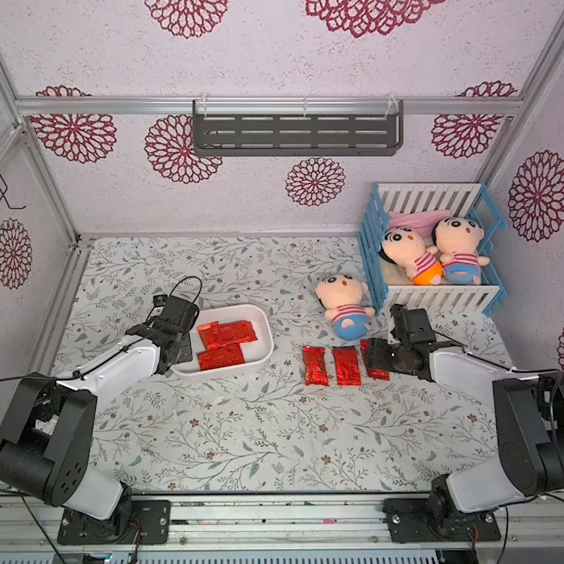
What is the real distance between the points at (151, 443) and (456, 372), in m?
0.61
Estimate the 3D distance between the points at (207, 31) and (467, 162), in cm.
76.2
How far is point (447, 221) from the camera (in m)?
1.03
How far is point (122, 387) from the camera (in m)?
0.57
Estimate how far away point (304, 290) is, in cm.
111.6
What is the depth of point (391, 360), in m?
0.84
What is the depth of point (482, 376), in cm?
55.7
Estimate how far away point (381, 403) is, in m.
0.90
